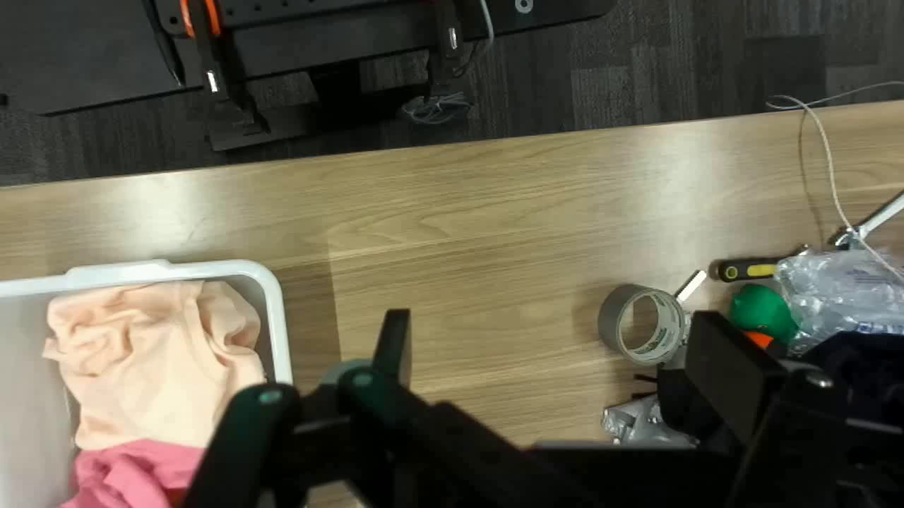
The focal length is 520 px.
In a horizontally flipped, selfie-style version of this photo, is the pink cloth at (133, 475) on the right or left? Answer: right
Where would you grab the grey tape roll, its right or left side, to pull it in toward the middle of the image? Answer: left
If the image were flipped top to bottom before planning, on which side, right or left, would the grey tape roll appear? Answer: right
